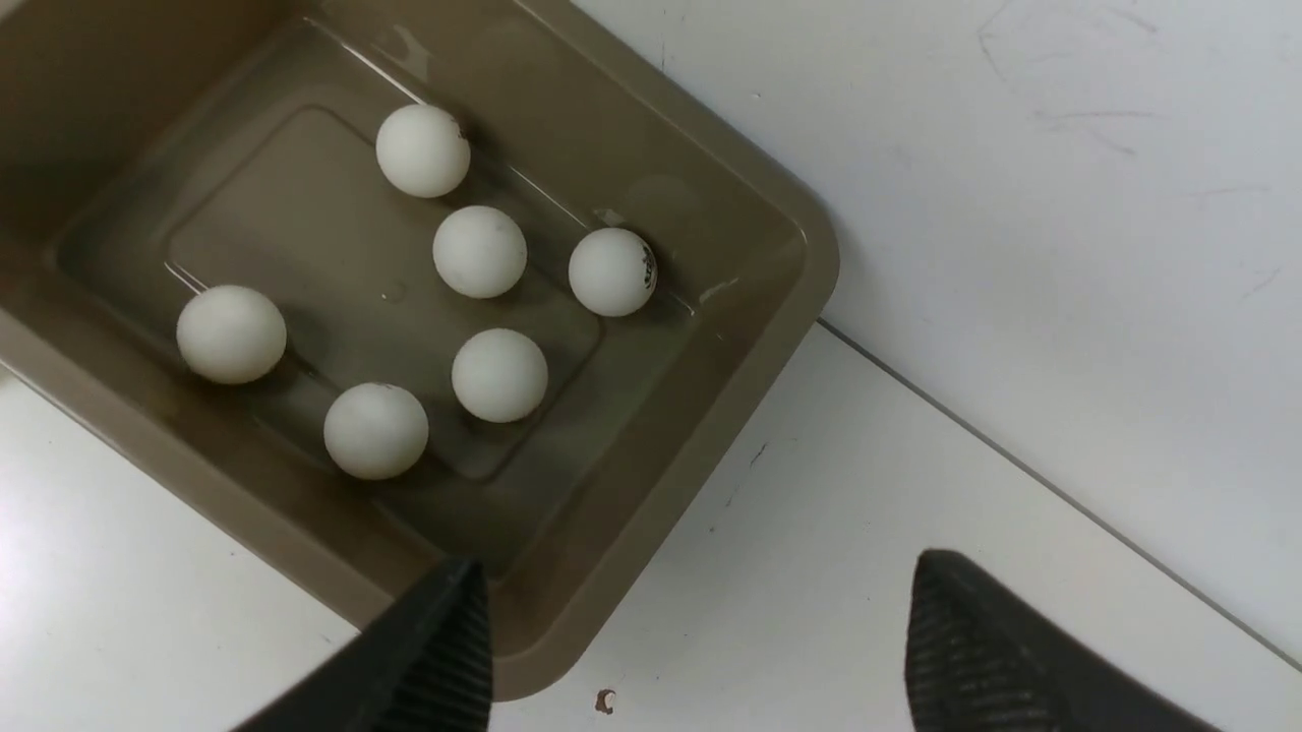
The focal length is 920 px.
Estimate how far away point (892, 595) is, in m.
0.435
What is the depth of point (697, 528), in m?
0.424
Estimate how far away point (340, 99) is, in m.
0.441
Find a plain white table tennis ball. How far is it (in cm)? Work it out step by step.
Pixel: (232, 333)
Edge pixels: (231, 285), (231, 383)
Size in the image = 383 - 285 = 98 px
Actual size ≈ 4.1 cm
Depth = focal length * actual size / size in the image = 920 * 4.1 / 98 = 38.5 cm
